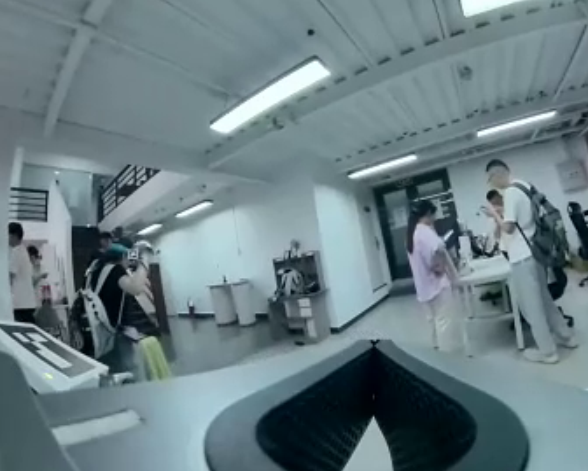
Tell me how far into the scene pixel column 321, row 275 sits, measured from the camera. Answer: 4.01m
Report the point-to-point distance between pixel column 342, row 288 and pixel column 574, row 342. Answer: 3.23m
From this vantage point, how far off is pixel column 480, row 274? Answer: 1.95m
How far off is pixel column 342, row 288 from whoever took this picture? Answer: 4.18m
